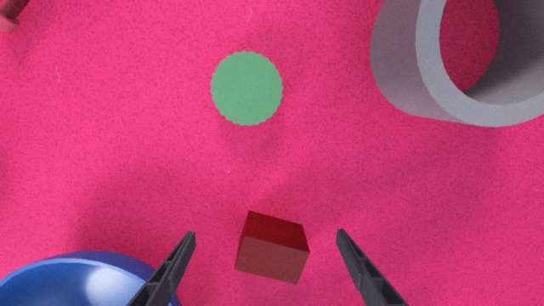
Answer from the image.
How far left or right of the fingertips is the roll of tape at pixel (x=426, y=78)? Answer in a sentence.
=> The sideways correction needed to align the end effector with the roll of tape is 3.1 inches to the right.
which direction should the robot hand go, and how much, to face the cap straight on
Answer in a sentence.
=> The end effector points straight at the cap after shifting 0.5 inches to the left and 4.0 inches up.
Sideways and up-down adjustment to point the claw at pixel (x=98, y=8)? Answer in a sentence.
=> The in-plane displacement between the gripper axis and pixel (x=98, y=8) amounts to 4.1 inches to the left and 5.9 inches up.
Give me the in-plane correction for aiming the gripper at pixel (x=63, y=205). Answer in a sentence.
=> Depth aside, aligning with pixel (x=63, y=205) needs a move of 6.2 inches to the left and 0.6 inches up.
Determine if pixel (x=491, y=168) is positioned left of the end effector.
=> no
